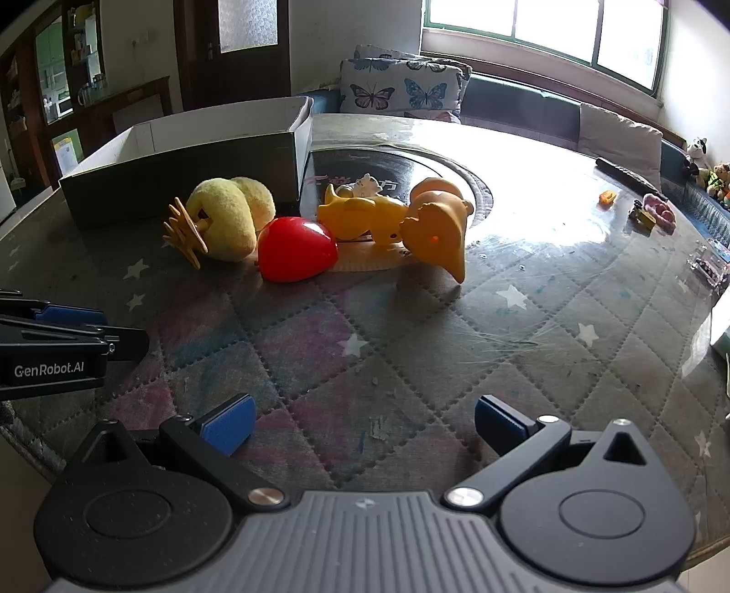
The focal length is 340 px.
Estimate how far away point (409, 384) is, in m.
0.168
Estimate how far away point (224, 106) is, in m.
0.368
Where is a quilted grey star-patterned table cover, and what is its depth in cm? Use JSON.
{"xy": [579, 318], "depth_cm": 20.3}
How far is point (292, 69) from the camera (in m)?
1.629
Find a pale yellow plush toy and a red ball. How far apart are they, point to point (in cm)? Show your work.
Pale yellow plush toy: pixel (221, 219), depth ≈ 20.7 cm
Red ball: pixel (297, 247), depth ≈ 21.2 cm
Gap across the image ≈ 5.7 cm
Depth gap = 21.2 − 20.7 = 0.5 cm
Straight-line distance = √(gap across the image² + depth gap²) = √(5.7² + 0.5²) = 5.7 cm
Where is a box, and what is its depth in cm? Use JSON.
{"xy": [155, 161], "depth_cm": 24.3}
